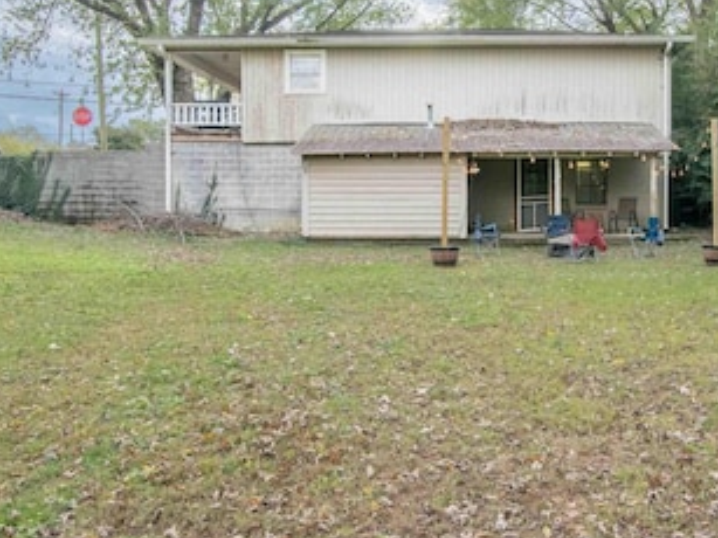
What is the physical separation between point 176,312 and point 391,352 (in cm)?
292

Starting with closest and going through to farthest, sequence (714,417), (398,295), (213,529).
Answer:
(213,529) → (714,417) → (398,295)

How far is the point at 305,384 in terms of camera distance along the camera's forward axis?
5.66 m

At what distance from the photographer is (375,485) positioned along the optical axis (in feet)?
13.2

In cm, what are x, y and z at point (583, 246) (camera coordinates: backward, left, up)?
(-1278, -421, 41)

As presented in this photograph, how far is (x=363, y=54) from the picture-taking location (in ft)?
55.4

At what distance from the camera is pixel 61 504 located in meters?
4.06

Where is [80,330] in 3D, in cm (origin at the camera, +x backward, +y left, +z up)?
(-747, 259, -56)

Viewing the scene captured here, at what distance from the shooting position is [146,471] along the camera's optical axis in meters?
4.34

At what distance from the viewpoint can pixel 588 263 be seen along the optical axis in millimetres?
11938

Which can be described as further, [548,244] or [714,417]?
[548,244]

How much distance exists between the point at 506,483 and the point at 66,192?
17476mm

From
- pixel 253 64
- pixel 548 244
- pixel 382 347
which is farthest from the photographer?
pixel 253 64

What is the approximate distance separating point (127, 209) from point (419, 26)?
1323 centimetres

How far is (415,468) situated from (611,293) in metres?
5.57

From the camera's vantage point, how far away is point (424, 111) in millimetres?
16732

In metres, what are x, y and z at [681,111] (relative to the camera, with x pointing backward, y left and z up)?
(-16.90, -8.29, 4.04)

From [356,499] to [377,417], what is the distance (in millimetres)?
1069

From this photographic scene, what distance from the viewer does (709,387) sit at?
16.6 ft

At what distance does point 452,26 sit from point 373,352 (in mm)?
22036

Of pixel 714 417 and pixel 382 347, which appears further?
pixel 382 347

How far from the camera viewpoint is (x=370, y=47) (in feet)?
55.1
